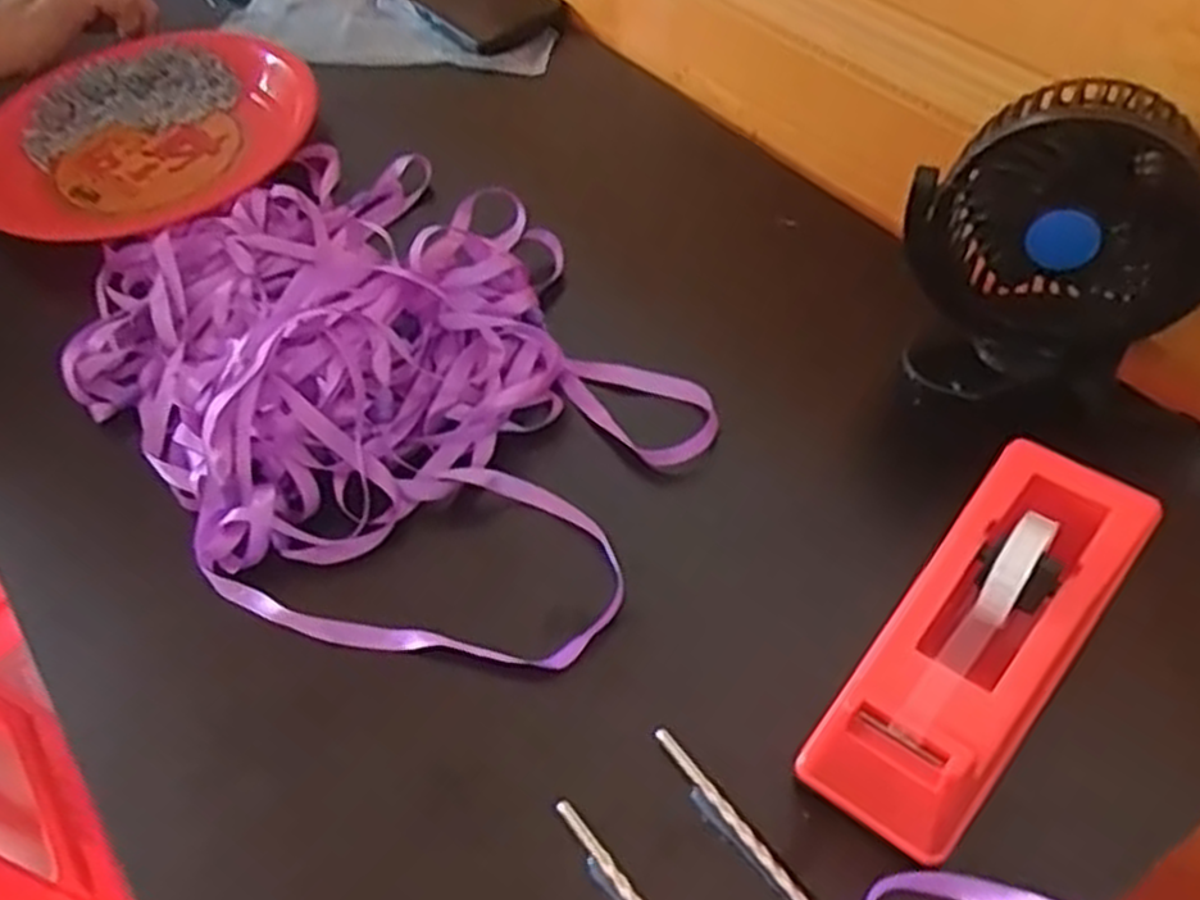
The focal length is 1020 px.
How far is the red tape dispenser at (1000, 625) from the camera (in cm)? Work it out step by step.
Endpoints: (1094, 471), (860, 825)
Real size ≈ 15.5 cm
Apparent size = √((1094 − 860)² + (825 − 471)²) = 424 px
Distance = focal length × real size ÷ apparent size = 1020 × 15.5 ÷ 424 = 37.3 cm
